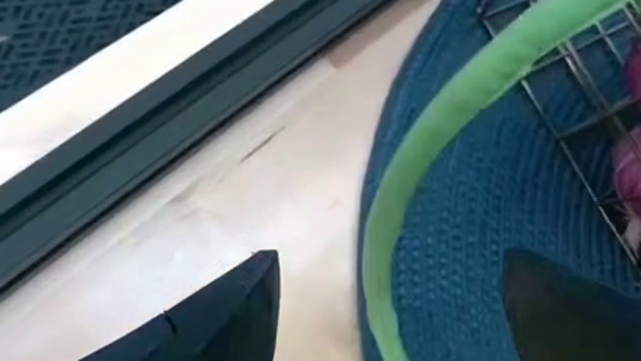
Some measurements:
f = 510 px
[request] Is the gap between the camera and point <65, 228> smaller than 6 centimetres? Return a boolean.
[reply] False
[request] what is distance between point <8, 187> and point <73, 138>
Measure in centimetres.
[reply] About 2.0 centimetres.
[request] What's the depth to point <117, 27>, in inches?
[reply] About 18.0 inches.
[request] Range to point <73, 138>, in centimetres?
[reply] About 14.3 centimetres.
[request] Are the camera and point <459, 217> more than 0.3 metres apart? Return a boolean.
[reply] False
